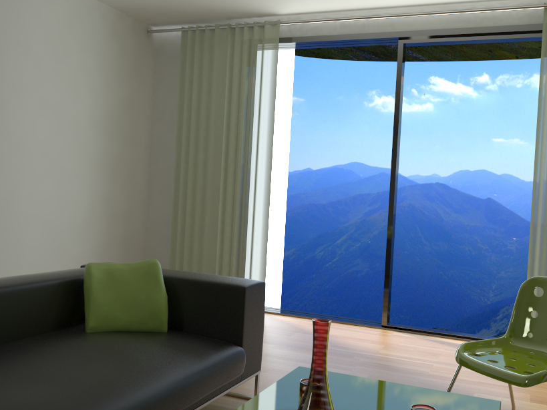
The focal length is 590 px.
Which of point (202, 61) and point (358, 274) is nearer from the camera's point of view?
point (202, 61)

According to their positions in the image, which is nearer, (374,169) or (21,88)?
(21,88)

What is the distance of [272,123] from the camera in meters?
5.19

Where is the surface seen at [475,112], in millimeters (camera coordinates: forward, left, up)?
(10542, -3613, 1656)

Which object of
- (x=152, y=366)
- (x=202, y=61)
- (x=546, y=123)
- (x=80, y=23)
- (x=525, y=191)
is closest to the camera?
(x=152, y=366)

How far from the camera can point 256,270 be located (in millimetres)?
5251

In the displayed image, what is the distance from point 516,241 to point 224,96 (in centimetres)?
694

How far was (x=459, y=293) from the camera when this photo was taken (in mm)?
10625

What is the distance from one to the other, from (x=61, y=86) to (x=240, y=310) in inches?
111

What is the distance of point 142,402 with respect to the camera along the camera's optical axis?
6.77 feet

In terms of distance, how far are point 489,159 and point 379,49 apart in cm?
285

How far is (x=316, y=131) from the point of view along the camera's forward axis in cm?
1110

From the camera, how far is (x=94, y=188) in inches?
203

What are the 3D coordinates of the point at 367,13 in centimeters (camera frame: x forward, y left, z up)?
(497, -79, 161)

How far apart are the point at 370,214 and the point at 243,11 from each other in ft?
21.5

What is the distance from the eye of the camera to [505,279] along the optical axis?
10311mm

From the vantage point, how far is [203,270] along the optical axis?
17.9 feet

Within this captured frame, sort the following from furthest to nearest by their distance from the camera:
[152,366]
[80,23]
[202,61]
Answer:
[202,61] > [80,23] > [152,366]

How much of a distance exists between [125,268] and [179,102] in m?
2.95

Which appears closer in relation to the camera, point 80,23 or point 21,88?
point 21,88

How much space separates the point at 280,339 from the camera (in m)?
4.39

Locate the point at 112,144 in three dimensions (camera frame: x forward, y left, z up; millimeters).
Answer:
(5352, 1446, 543)

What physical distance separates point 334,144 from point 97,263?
28.1 ft
